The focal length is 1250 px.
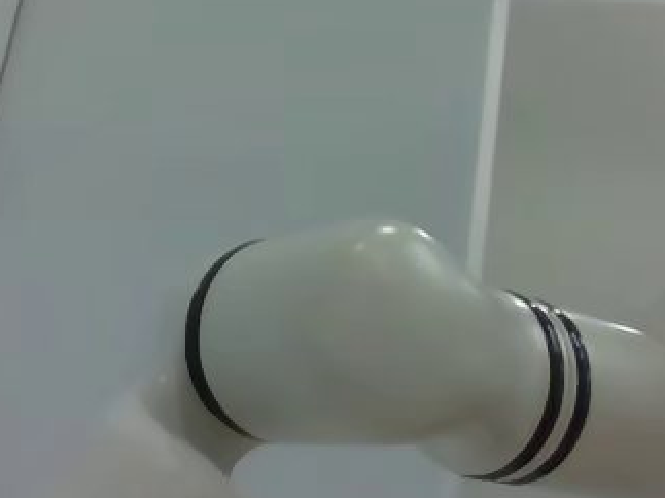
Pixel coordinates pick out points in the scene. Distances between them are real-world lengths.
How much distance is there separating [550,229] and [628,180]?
0.470 feet

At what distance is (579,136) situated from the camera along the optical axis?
1.989 meters

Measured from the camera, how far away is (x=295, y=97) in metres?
0.924

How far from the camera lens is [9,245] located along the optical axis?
910mm

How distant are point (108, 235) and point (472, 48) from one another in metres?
0.299

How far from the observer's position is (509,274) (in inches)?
75.98

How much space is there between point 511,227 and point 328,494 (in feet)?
3.882

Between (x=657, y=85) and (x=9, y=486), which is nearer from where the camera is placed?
(x=9, y=486)

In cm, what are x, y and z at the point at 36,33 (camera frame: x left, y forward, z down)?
(23.3, 97.2, -17.0)

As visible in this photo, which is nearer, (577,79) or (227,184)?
(227,184)

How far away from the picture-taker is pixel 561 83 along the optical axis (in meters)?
2.025

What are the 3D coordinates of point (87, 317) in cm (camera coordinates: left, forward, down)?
(17.4, 88.4, 4.9)

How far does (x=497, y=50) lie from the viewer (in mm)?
941

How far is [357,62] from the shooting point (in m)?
0.928

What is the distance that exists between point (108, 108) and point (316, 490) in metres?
0.330

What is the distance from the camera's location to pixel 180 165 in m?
0.917

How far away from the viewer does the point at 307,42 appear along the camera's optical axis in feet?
3.081

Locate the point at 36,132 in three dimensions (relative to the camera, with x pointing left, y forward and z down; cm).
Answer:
(22.5, 94.1, -8.8)

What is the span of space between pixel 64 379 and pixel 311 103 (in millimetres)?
267

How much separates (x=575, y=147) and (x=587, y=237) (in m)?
0.153

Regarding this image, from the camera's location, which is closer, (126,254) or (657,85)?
(126,254)
